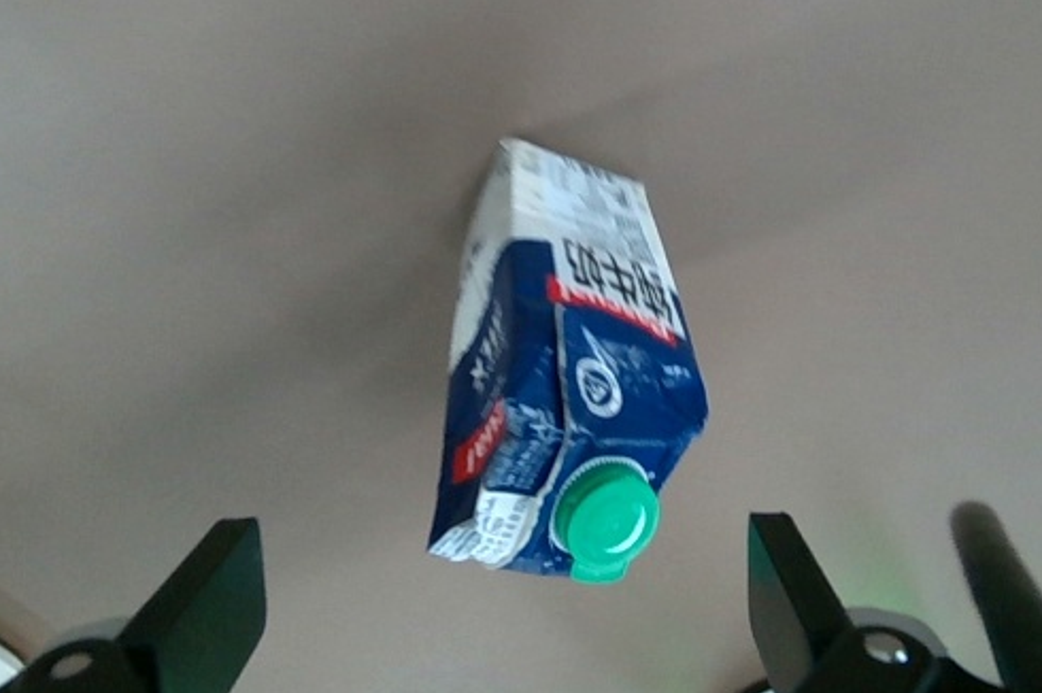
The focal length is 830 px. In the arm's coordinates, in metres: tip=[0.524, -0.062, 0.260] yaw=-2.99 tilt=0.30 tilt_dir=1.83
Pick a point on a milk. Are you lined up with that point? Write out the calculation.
Milk: at (585, 353)
Going straight down, the gripper lands at: (513, 138)
Offset right in the image: about 0.023 m
Offset up in the image: about -0.017 m
Image right, in the arm's axes = (cos(yaw), sin(yaw)) = (cos(-2.99), sin(-2.99)) = (-0.989, -0.151)
Image up, in the arm's axes = (-sin(yaw), cos(yaw)) = (0.151, -0.989)
Move = offset right * image right + offset up * image up = 0.023 * (-0.989, -0.151) + (-0.017) * (0.151, -0.989) = (-0.025, 0.013) m
Goal = tip + move = (0.524, -0.062) + (-0.025, 0.013) = (0.499, -0.049) m
Distance to move = sqrt((-0.025)^2 + 0.013^2) = 0.028 m
Lined up (within 0.02 m)? 0.028 >= 0.02, so no
